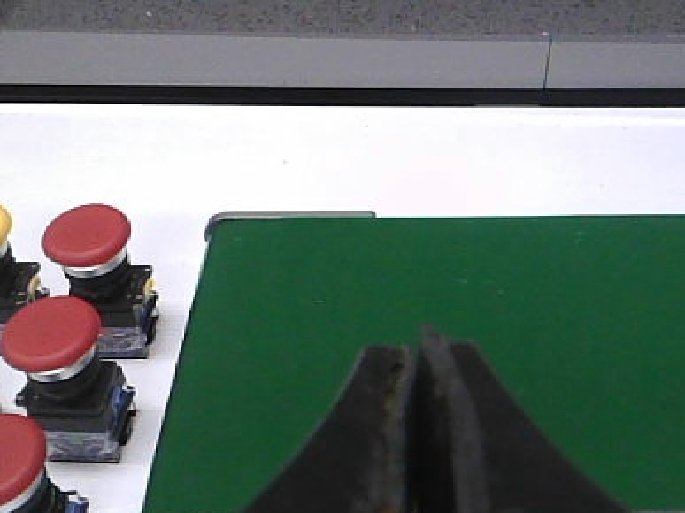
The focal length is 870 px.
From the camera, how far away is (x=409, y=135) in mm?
561

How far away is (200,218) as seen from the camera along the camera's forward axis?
515mm

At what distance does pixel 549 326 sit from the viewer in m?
0.355

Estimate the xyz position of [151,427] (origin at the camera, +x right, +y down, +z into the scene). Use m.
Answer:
(-0.088, 0.078, 0.417)

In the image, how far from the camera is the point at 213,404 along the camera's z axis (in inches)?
13.39

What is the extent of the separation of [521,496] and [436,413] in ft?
0.098

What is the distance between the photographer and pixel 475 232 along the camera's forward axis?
0.397 meters

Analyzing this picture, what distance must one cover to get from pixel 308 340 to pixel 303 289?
2.9 centimetres

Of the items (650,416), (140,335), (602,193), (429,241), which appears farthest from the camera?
(602,193)

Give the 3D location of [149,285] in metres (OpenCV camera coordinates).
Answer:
(-0.094, 0.014, 0.435)

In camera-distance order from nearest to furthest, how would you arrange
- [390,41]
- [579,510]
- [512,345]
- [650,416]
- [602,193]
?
[579,510] < [650,416] < [512,345] < [602,193] < [390,41]

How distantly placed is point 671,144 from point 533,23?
0.118 meters

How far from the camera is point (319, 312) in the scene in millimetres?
369

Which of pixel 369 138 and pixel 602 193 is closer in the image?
pixel 602 193

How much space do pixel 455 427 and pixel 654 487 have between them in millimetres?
237

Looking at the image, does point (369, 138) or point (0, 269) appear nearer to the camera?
point (0, 269)

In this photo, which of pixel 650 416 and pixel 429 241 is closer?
pixel 650 416

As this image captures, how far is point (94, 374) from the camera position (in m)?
0.379

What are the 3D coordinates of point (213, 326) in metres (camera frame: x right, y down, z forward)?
(-0.053, 0.029, 0.367)

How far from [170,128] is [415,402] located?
0.492 metres

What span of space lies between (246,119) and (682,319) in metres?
0.329

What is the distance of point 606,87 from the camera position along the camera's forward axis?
57.4 centimetres

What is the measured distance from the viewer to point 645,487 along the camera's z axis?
301 mm
